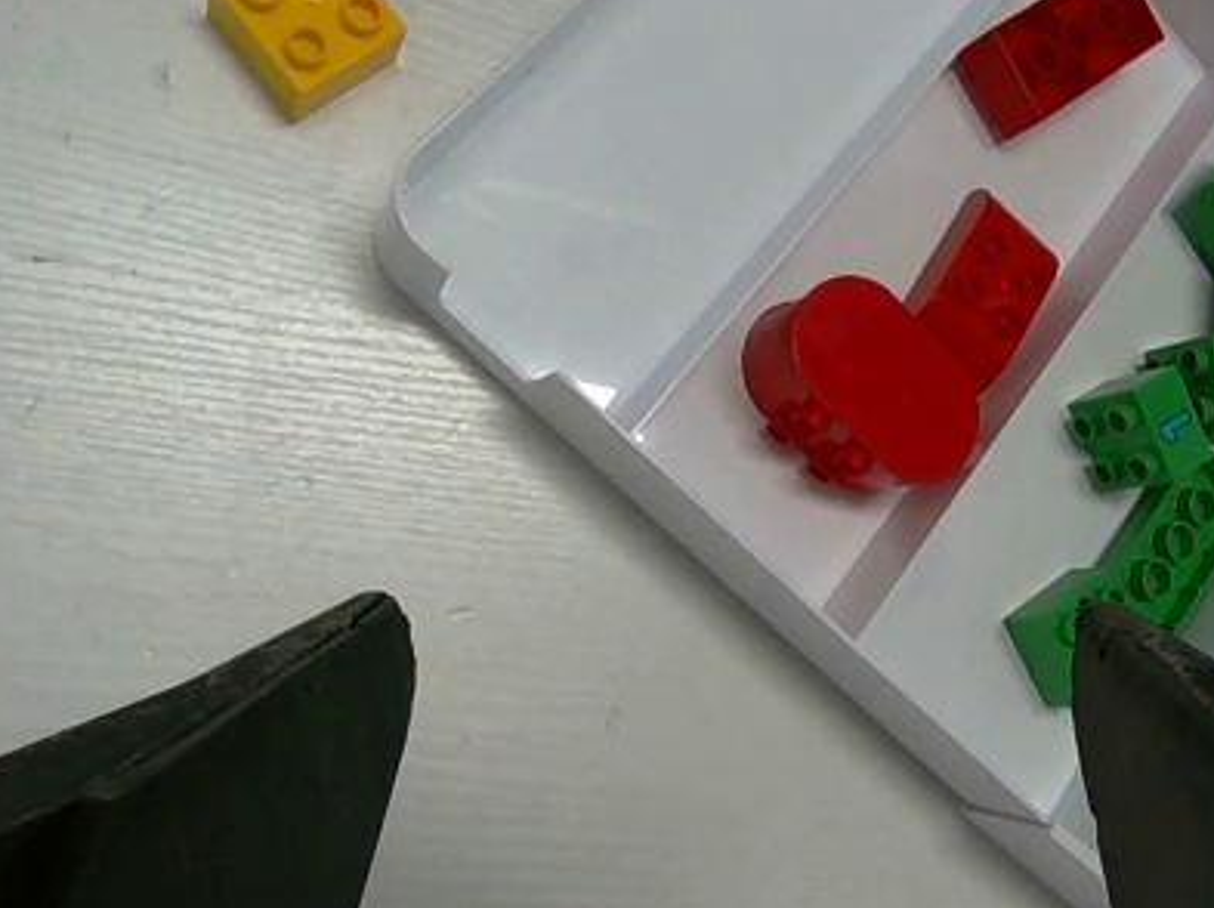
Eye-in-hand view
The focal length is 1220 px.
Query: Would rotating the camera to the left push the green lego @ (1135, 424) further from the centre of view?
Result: yes
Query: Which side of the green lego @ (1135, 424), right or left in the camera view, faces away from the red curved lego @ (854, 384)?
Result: right
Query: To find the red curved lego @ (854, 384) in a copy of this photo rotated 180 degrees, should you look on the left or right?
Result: left
